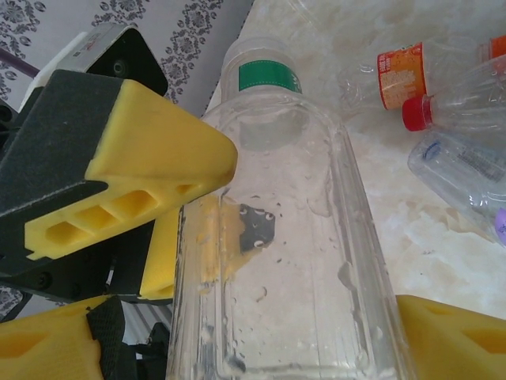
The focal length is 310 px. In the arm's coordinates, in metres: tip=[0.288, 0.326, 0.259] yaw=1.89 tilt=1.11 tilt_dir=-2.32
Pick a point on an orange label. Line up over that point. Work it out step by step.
Orange label: at (401, 79)
Spot straight below the gripper: (255, 311)
Error right in the image: about 0.019 m
Error up in the image: about 0.221 m
Image right, in the arm's axes = (cos(yaw), sin(yaw)) = (cos(1.89), sin(1.89)) = (-0.314, 0.949)
Image up, in the arm's axes = (-sin(yaw), cos(yaw)) = (-0.949, -0.314)
Move = error right * image right + error up * image up = 0.019 * (-0.314, 0.949) + 0.221 * (-0.949, -0.314) = (-0.216, -0.051) m
Goal = tip + move = (0.288, 0.326) + (-0.216, -0.051) = (0.072, 0.275) m
Distance to move = sqrt((-0.216)^2 + (-0.051)^2) = 0.222 m
Lined up already (within 0.02 m)? 0.222 >= 0.02, so no
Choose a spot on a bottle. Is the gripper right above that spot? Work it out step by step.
Bottle: at (415, 70)
Spot straight below the gripper: (255, 311)
Error right in the image: about 0.033 m
Error up in the image: about 0.222 m
Image right, in the arm's axes = (cos(yaw), sin(yaw)) = (cos(1.89), sin(1.89)) = (-0.314, 0.949)
Image up, in the arm's axes = (-sin(yaw), cos(yaw)) = (-0.949, -0.314)
Move = error right * image right + error up * image up = 0.033 * (-0.314, 0.949) + 0.222 * (-0.949, -0.314) = (-0.221, -0.038) m
Goal = tip + move = (0.288, 0.326) + (-0.221, -0.038) = (0.067, 0.288) m
Distance to move = sqrt((-0.221)^2 + (-0.038)^2) = 0.224 m
Lined up (within 0.02 m)? 0.224 >= 0.02, so no
